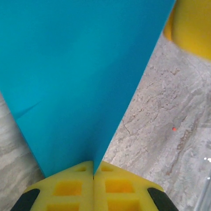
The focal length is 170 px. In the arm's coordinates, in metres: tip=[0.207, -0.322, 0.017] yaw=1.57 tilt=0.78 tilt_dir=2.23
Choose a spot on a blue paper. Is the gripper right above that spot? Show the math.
Blue paper: pixel (74, 74)
Spot straight below the gripper: (87, 168)
Gap right in the picture ≈ -0.015 m
Gap up in the picture ≈ 0.049 m
Picture right, in the arm's axes = (cos(yaw), sin(yaw)) = (cos(1.57), sin(1.57)) = (0.001, 1.000)
Picture up, in the arm's axes = (-sin(yaw), cos(yaw)) = (-1.000, 0.001)
Move = gap right * picture right + gap up * picture up = -0.015 * (0.001, 1.000) + 0.049 * (-1.000, 0.001) = (-0.049, -0.015) m
Goal = tip + move = (0.207, -0.322) + (-0.049, -0.015) = (0.158, -0.337) m
Length of the move = sqrt((-0.049)^2 + (-0.015)^2) = 0.051 m
Lined up (within 0.02 m)? 0.051 >= 0.02, so no
